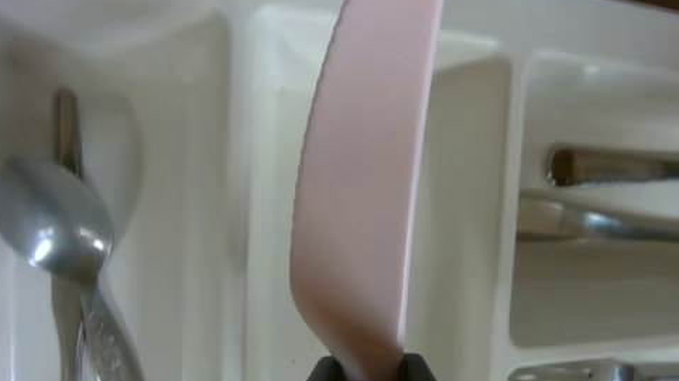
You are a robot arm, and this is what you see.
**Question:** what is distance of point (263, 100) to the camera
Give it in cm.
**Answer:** Approx. 16 cm.

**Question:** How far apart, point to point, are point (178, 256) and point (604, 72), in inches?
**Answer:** Approx. 6 in.

